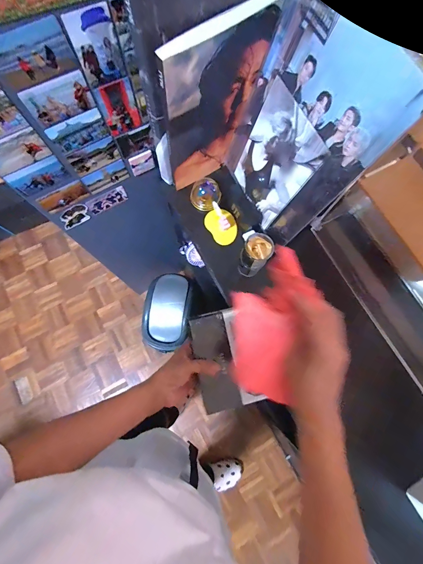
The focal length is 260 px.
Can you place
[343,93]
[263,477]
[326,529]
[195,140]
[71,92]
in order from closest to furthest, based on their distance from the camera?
[326,529], [343,93], [71,92], [195,140], [263,477]

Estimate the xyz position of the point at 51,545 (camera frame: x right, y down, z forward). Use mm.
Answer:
(-108, 178, 183)

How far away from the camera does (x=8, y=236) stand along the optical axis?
138.7cm

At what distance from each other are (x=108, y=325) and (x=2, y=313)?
20.18 inches

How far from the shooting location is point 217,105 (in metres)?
0.43

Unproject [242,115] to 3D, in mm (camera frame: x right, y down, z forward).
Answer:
(59, -316, 489)

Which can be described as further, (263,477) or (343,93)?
(263,477)

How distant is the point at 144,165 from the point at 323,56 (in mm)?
366

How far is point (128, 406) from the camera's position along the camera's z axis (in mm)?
390

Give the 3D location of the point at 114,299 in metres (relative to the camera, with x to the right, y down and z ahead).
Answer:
(-0.482, 0.084, 1.317)

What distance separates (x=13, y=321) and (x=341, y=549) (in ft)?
4.86

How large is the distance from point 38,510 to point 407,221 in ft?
2.04

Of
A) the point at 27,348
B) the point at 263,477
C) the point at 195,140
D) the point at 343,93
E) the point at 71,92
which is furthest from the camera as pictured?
the point at 27,348

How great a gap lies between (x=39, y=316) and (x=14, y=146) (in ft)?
3.70

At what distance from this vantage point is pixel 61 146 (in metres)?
0.42

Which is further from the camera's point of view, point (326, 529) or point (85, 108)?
point (85, 108)

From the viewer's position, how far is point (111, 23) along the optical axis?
31.7 cm

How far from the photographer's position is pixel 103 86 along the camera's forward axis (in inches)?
14.79

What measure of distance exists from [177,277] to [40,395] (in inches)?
34.78

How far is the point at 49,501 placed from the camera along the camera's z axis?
211 millimetres

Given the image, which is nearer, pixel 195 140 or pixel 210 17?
pixel 210 17

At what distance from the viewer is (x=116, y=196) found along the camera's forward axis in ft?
1.96

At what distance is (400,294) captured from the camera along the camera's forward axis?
0.60 m
